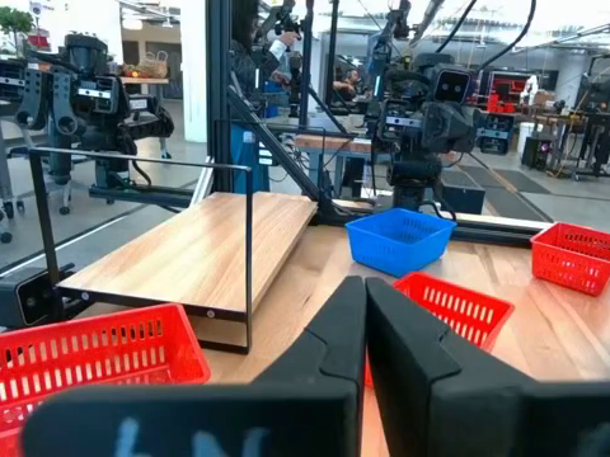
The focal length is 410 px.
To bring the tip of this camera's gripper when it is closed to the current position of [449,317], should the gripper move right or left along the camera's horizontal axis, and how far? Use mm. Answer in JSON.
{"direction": "right", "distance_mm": 137}

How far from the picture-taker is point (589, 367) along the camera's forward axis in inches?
15.15

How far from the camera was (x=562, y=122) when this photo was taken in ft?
16.046

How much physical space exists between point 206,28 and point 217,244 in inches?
16.51

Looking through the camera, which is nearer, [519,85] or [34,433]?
[34,433]

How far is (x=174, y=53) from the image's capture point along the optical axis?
4.669 meters

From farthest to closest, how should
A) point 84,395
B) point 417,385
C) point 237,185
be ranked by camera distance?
1. point 237,185
2. point 417,385
3. point 84,395

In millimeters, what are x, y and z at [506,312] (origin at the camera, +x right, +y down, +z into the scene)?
(189, 79, 370)

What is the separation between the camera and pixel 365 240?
0.579 metres

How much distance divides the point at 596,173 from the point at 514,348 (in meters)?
5.778

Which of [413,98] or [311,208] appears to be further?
[311,208]

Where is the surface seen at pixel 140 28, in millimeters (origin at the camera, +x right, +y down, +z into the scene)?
(-1823, -2226, 4606)

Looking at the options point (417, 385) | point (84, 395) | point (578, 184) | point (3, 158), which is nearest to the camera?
point (84, 395)

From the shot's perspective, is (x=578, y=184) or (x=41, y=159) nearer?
(x=41, y=159)

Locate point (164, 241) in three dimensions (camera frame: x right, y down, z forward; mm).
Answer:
(-179, 17, 535)

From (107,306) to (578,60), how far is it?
5930mm

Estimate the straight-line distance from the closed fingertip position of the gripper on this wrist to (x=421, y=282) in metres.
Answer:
0.355

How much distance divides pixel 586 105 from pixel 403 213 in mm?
5370

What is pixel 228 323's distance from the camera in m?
0.421

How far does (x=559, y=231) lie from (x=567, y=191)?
474.6 centimetres

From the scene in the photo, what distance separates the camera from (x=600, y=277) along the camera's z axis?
20.49 inches

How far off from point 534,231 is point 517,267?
6.20 inches

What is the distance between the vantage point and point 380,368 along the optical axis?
8.7 centimetres

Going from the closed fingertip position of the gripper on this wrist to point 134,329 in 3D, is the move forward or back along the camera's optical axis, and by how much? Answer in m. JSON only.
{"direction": "forward", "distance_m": 0.247}

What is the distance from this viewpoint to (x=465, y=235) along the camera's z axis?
2.364 ft

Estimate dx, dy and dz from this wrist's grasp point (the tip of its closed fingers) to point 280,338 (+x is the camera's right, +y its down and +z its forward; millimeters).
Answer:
(-43, 95, 313)

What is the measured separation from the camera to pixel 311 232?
2.371 ft
